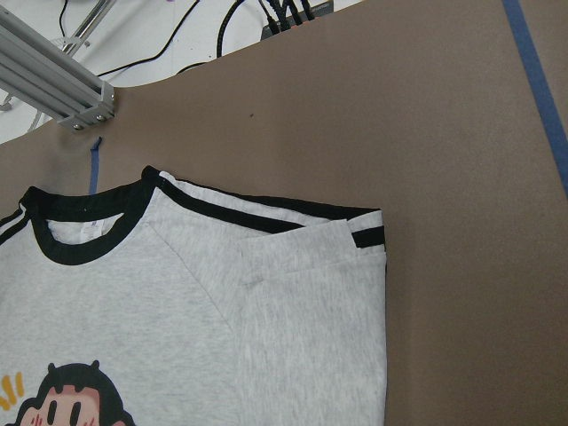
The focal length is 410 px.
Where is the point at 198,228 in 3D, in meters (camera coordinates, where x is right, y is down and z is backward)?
(-0.074, 0.014, -0.349)

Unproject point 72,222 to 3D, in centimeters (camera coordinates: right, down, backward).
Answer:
(-21.5, 1.1, -41.4)

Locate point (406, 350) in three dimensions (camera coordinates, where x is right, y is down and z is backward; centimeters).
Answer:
(7.6, 8.7, -25.8)

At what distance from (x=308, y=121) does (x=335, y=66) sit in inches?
2.11

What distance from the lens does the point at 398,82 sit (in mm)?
318

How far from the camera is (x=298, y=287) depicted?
0.953 ft

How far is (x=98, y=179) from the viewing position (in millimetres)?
424

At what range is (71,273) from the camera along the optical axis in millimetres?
394

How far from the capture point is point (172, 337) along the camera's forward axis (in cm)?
32.7

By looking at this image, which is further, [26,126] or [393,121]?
[26,126]

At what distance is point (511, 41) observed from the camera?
0.957 ft

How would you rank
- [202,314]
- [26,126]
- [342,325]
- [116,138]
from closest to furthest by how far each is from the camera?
[342,325] < [202,314] < [116,138] < [26,126]

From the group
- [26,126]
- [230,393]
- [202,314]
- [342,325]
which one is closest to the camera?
[342,325]

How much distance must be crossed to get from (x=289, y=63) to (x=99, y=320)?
0.933 feet

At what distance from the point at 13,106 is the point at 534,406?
0.865 m

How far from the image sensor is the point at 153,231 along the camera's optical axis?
0.368 meters

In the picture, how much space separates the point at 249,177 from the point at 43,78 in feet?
0.704

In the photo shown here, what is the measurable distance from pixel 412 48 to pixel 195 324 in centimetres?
27.6

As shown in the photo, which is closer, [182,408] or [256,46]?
[182,408]

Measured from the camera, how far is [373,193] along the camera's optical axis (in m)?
0.299

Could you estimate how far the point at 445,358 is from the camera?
9.72 inches

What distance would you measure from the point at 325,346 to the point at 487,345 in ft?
0.322

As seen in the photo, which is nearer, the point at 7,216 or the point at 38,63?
the point at 38,63
